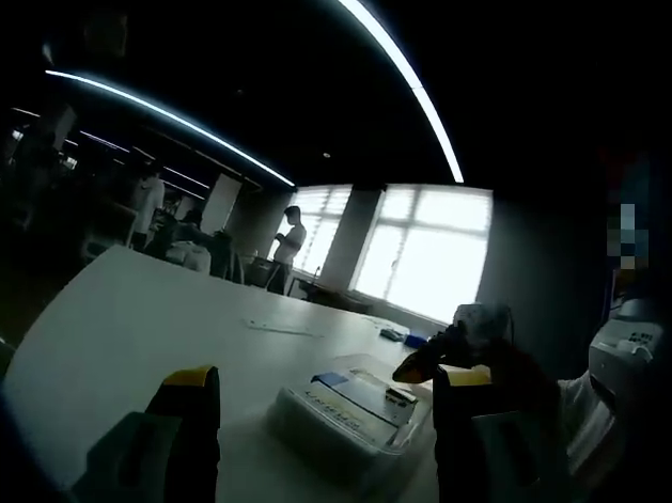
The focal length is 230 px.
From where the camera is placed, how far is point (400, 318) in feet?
8.94

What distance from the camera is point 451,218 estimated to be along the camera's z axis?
273.6 cm

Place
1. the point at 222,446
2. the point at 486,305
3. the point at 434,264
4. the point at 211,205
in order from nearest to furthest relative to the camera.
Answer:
1. the point at 222,446
2. the point at 486,305
3. the point at 434,264
4. the point at 211,205

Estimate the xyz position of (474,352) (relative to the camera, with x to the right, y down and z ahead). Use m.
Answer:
(0.201, 0.141, 0.256)

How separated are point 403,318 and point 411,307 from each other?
0.610 ft

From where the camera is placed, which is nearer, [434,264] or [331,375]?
[331,375]

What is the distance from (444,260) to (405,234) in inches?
28.94

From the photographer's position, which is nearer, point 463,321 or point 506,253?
point 463,321

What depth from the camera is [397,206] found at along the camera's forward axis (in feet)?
11.16

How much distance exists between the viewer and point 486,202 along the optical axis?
2438 mm

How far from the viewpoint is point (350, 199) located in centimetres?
407.5

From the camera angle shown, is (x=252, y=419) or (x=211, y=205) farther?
(x=211, y=205)

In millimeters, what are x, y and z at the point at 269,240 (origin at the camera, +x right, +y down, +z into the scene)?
(-1635, -273, 5440)

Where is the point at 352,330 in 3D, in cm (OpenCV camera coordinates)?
(7.4, 36.0, 98.9)

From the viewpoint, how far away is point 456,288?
2391 millimetres

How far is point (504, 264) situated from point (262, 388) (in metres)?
2.70

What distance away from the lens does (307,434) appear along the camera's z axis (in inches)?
6.30

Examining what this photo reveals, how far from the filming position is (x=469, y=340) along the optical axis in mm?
259

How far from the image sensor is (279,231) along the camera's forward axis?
5319mm

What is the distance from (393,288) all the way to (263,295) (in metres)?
2.27

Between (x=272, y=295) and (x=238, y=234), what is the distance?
5.65 meters

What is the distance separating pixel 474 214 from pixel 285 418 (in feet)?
10.02

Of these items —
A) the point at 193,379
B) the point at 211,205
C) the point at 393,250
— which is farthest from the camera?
the point at 211,205
